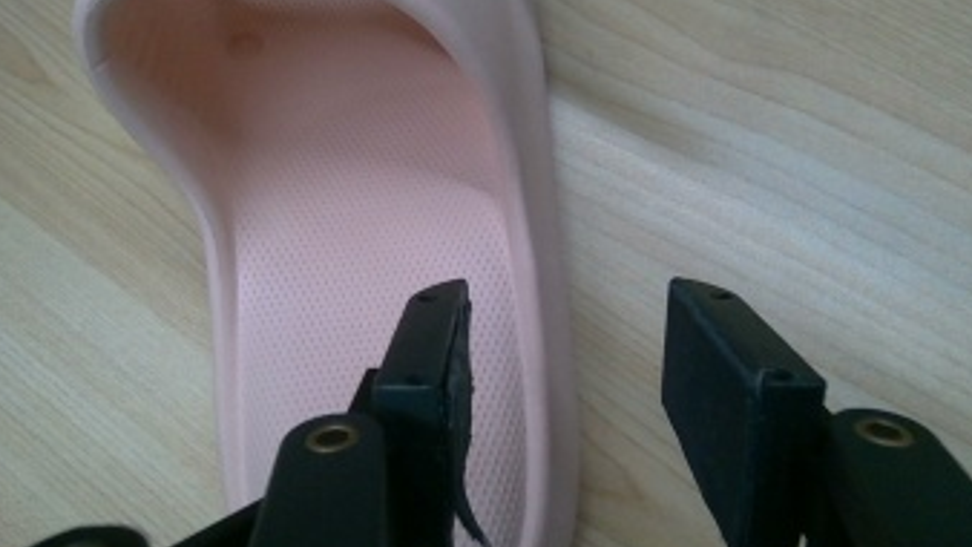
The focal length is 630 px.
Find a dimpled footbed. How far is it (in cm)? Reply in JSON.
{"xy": [300, 93], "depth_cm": 17.9}
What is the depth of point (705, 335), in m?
0.084
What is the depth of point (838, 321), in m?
0.169
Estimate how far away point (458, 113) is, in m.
0.169
